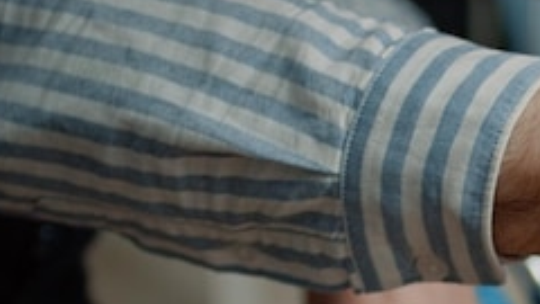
<question>Estimate how far the shirt cuff at pixel column 433, row 161 lies from the surface at column 25, row 106 in the physical scene.</question>
<answer>The distance is about 17.2 cm.</answer>
<question>Find the distance between the shirt cuff at pixel column 433, row 161 and the camera.</question>
<answer>That's 98.4 cm.</answer>
<question>How far from the camera would you say the surface at column 145, row 129 is?</question>
<answer>100.9 cm, roughly.</answer>
<question>What is the direct line distance between the surface at column 334, row 41 and the surface at column 145, row 129?</question>
<answer>The distance is about 8.4 cm.</answer>
<question>distance from camera to the surface at column 25, row 106?</question>
<answer>Close to 101.7 cm.</answer>
